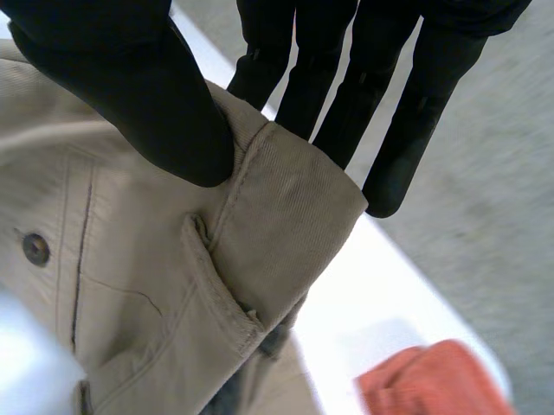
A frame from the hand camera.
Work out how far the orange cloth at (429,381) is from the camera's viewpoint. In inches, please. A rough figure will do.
The camera is 13 in from the orange cloth at (429,381).
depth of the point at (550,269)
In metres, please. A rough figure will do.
It's about 0.55 m away.
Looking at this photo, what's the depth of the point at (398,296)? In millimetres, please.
It's 544 mm away.
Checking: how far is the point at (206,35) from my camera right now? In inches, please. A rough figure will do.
It's 33 in away.
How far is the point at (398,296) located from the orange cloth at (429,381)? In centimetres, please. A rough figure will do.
approx 23 cm
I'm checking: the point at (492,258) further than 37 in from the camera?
No
